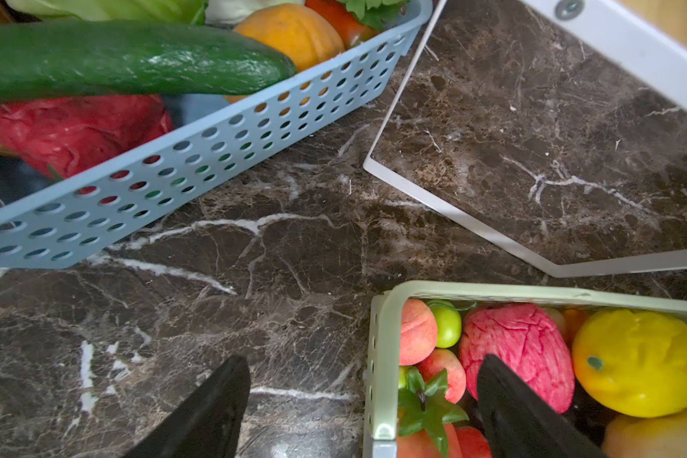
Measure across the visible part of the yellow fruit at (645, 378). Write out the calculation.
Actual size ≈ 6.1 cm
Endpoints: (645, 311), (645, 417)
Size in pixels = 417 − 311 = 106 px
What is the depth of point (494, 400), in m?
0.083
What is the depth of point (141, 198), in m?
0.153
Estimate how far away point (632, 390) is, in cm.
13.8
